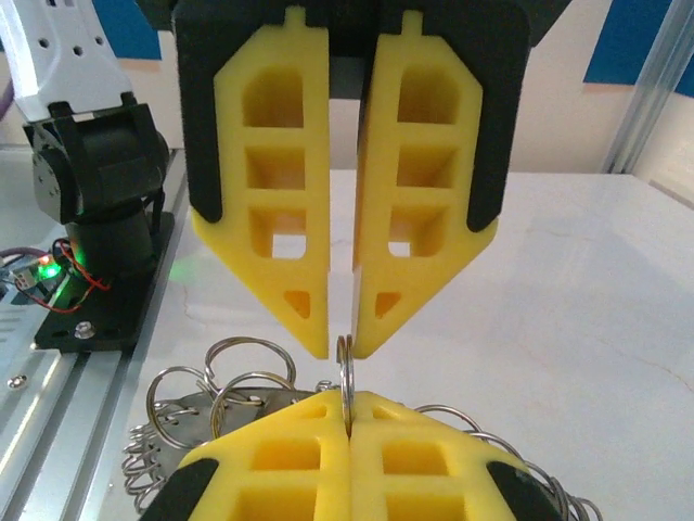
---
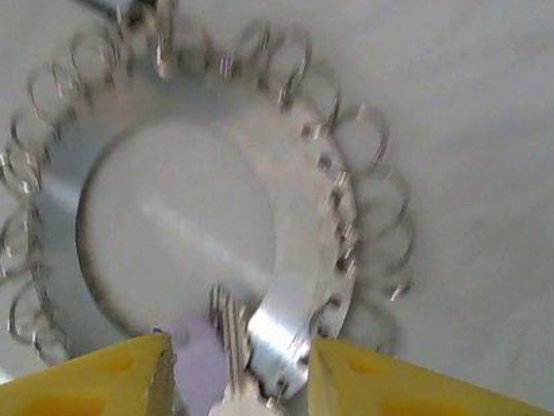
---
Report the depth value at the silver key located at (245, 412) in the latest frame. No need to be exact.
19 centimetres.
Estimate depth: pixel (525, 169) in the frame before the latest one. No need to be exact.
76 centimetres.
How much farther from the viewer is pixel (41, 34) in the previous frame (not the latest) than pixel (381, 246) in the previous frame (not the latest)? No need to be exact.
18 centimetres.
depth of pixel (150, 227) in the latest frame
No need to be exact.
20 centimetres.
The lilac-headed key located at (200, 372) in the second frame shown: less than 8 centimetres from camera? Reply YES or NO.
NO.
